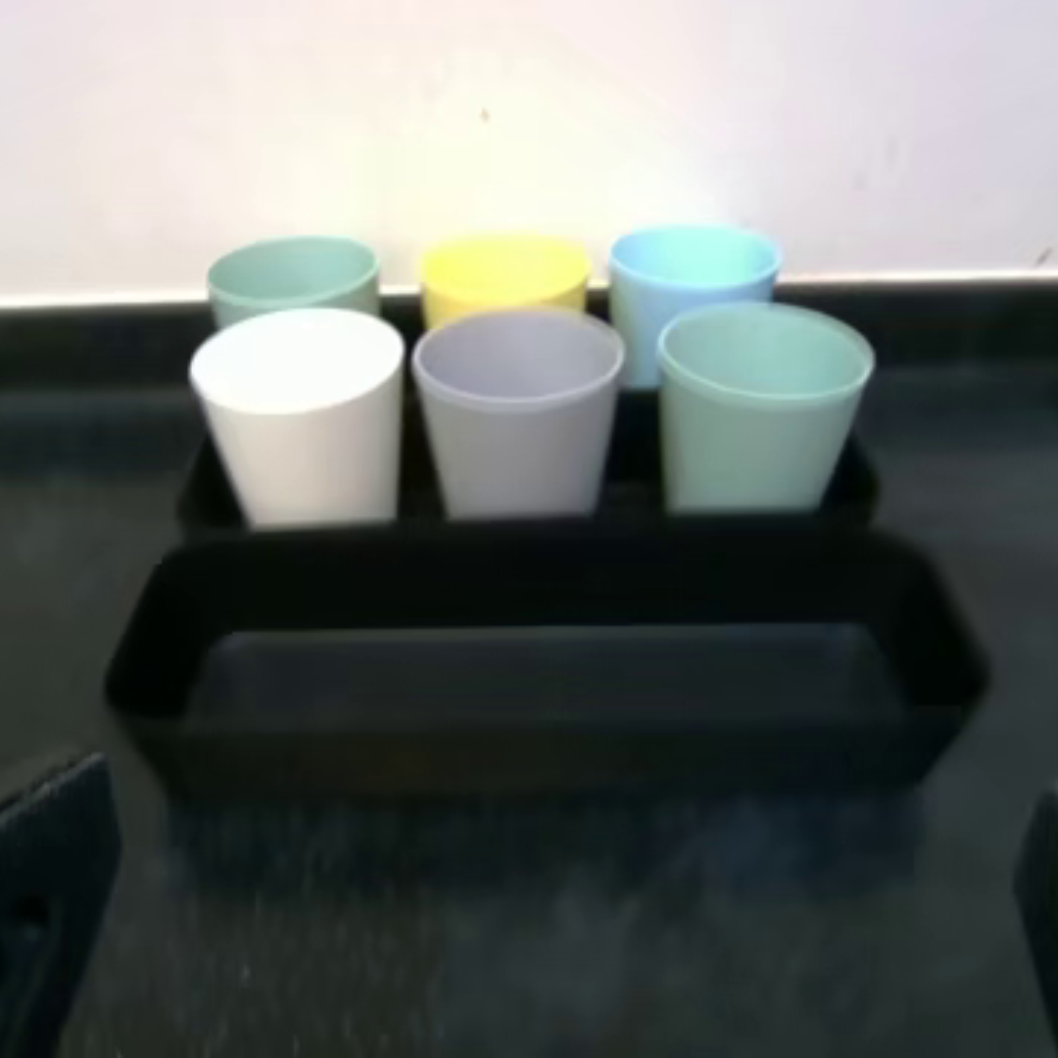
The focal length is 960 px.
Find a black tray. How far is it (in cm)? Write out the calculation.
Location: (462, 730)
Endpoints: (112, 661), (976, 651)
Apparent size = √((976 - 112)² + (661 - 651)²) = 864 px
Actual size ≈ 26.2 cm
Distance = focal length × actual size / apparent size = 960 × 26.2 / 864 = 29.1 cm
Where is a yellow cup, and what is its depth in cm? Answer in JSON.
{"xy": [489, 268], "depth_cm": 42.0}
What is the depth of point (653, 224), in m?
0.456
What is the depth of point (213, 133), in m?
0.427
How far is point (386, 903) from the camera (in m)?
0.266
